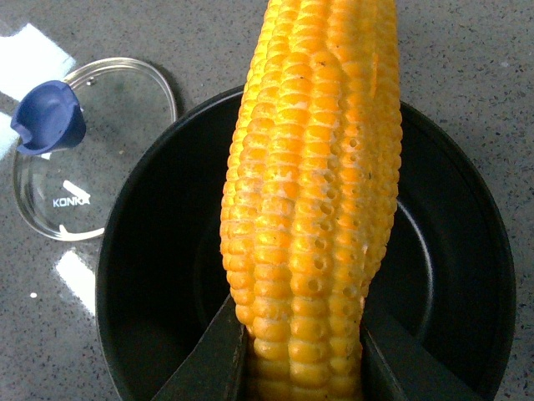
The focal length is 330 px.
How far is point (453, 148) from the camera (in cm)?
12.6
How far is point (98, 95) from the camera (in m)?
0.300
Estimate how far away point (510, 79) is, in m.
0.208
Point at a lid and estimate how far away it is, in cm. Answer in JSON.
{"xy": [68, 185], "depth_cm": 28.0}
